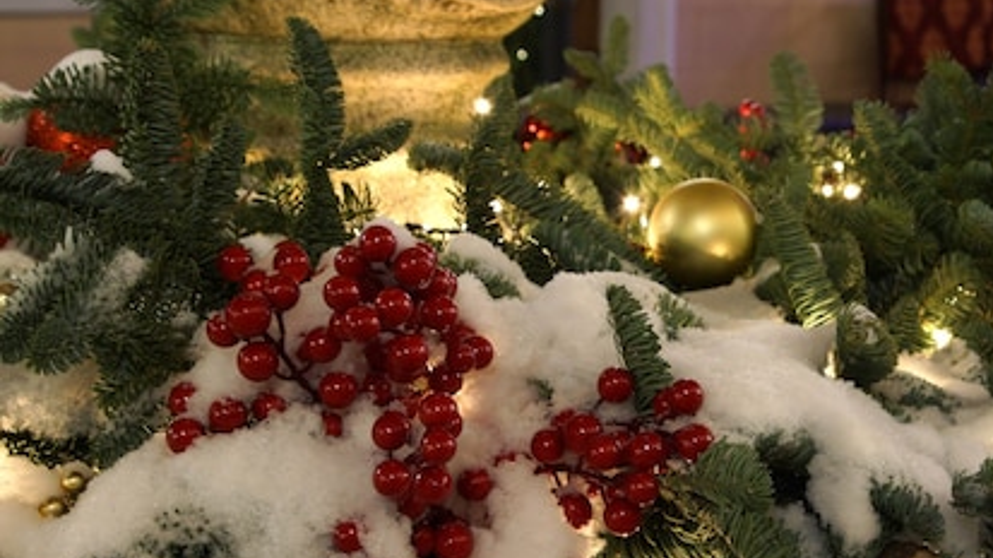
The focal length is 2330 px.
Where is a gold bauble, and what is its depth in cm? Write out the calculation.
Position in the image: (703, 234)
Opposite edges: (664, 272), (746, 196)
Size in pixels = √((746 − 664)² + (272 − 196)²) = 112 px
Actual size ≈ 8.0 cm
Distance = focal length × actual size / size in pixels = 2330 × 8.0 / 112 = 166.4 cm
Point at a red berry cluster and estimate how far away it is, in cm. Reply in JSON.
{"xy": [349, 369], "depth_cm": 134.6}
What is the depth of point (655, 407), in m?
1.364
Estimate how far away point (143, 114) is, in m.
1.365
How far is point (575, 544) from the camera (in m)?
1.354
